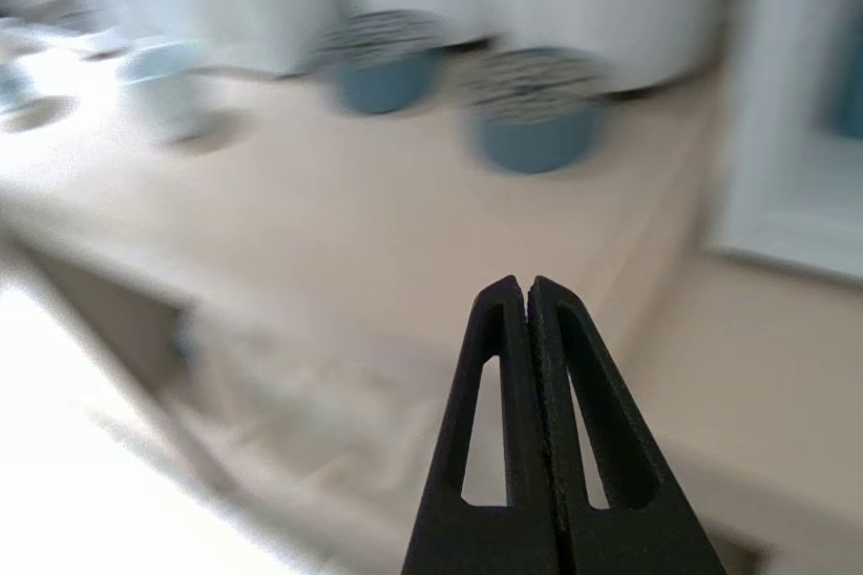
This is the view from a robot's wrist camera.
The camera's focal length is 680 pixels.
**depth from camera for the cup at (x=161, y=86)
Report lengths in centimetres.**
66.6 centimetres.

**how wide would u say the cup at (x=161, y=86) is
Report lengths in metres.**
0.070 metres.

